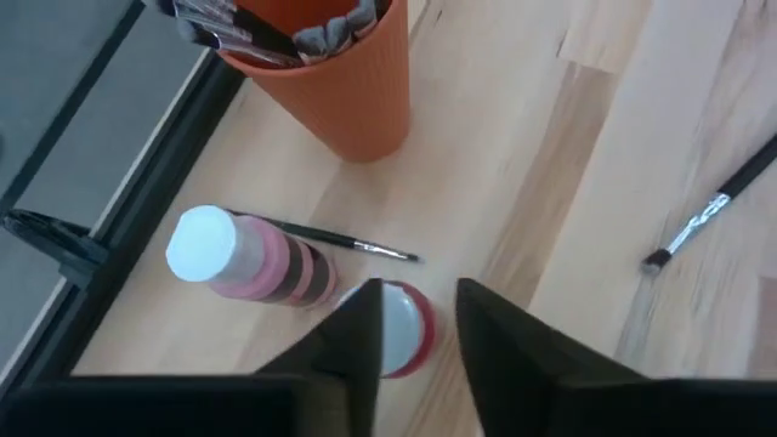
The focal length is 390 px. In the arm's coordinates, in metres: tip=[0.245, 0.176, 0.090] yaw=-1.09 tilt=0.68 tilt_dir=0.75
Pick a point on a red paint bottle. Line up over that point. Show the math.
Red paint bottle: pixel (404, 330)
Spot straight below the gripper: (453, 317)
Gap right in the picture ≈ -0.006 m
Gap up in the picture ≈ -0.010 m
Picture right, in the arm's axes = (cos(yaw), sin(yaw)) = (cos(-1.09), sin(-1.09)) = (0.462, -0.887)
Picture up, in the arm's axes = (-sin(yaw), cos(yaw)) = (0.887, 0.462)
Move = gap right · picture right + gap up · picture up = -0.006 · (0.462, -0.887) + (-0.010) · (0.887, 0.462) = (-0.012, 0.001) m
Target = tip + move = (0.245, 0.176) + (-0.012, 0.001) = (0.233, 0.177) m
Length of the move = √((-0.012)² + 0.001²) = 0.012 m
Lined up to begin with (within 0.02 m)? 0.012 < 0.02, so yes
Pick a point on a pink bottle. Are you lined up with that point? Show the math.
Pink bottle: pixel (249, 254)
Spot straight below the gripper: (453, 317)
Gap right in the picture ≈ -0.062 m
Gap up in the picture ≈ 0.017 m
Picture right, in the arm's axes = (cos(yaw), sin(yaw)) = (cos(-1.09), sin(-1.09)) = (0.462, -0.887)
Picture up, in the arm's axes = (-sin(yaw), cos(yaw)) = (0.887, 0.462)
Move = gap right · picture right + gap up · picture up = -0.062 · (0.462, -0.887) + 0.017 · (0.887, 0.462) = (-0.014, 0.063) m
Target = tip + move = (0.245, 0.176) + (-0.014, 0.063) = (0.231, 0.239) m
Length of the move = √((-0.014)² + 0.063²) = 0.065 m
Lined up (within 0.02 m)? 0.065 ≥ 0.02, so no
